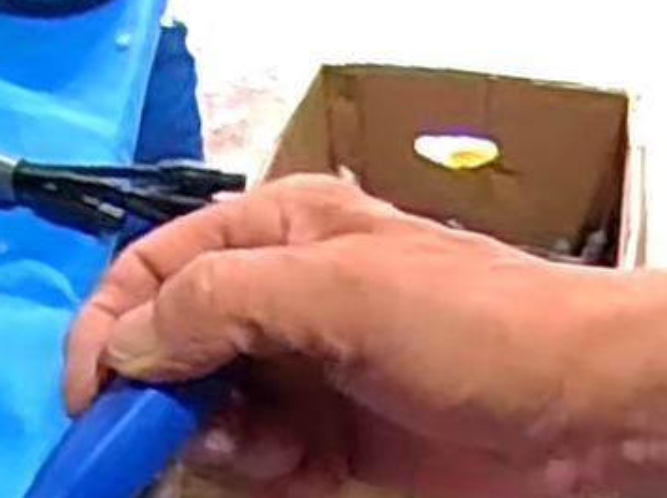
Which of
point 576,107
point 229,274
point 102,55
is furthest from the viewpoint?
point 576,107

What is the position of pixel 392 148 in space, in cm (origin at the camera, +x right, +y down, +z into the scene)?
(5.4, -9.2, 129.4)

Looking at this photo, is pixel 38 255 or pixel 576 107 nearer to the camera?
pixel 38 255

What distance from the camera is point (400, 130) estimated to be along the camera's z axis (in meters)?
1.280

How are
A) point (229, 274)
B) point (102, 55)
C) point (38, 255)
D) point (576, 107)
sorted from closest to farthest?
1. point (229, 274)
2. point (38, 255)
3. point (102, 55)
4. point (576, 107)

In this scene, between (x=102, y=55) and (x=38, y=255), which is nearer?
(x=38, y=255)

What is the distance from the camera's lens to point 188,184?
0.521 metres

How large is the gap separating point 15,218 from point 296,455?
0.221 meters

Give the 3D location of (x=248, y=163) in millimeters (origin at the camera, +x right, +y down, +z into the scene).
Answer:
(-88, -88, 1447)

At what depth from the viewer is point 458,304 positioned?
29.5cm

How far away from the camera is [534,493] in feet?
1.087

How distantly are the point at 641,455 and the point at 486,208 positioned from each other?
100.7 cm

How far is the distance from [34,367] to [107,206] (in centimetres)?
7.7

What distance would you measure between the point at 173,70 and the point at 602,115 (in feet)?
1.367

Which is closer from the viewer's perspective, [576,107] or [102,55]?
[102,55]

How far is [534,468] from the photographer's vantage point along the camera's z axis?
1.061ft

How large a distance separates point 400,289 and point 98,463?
2.90 inches

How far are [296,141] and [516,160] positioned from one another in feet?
0.654

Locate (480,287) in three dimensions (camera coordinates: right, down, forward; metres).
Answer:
(0.031, 0.008, 0.301)

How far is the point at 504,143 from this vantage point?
1268 mm

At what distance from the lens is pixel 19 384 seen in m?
0.455

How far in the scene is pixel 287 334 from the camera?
0.295 meters

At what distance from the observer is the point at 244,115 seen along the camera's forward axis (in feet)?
4.937
